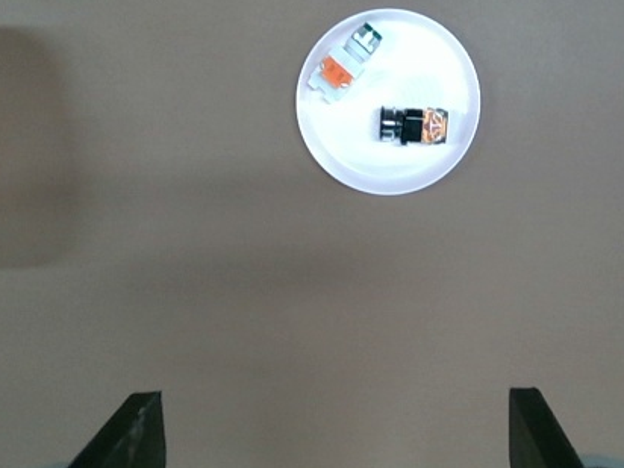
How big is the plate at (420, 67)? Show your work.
Physical span ≈ 18.5 cm
Edge pixels: (388, 9), (388, 194)
Apparent span = 194 - 9 = 185 px
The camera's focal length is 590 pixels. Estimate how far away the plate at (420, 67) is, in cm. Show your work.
Depth = focal length * physical span / apparent span = 590 * 18.5 / 185 = 59.0 cm
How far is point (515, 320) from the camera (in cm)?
63.4
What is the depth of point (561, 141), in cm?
60.4
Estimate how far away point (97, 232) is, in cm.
63.2
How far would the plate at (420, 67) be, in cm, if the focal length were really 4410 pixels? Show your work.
Depth = focal length * physical span / apparent span = 4410 * 18.5 / 185 = 441.0 cm
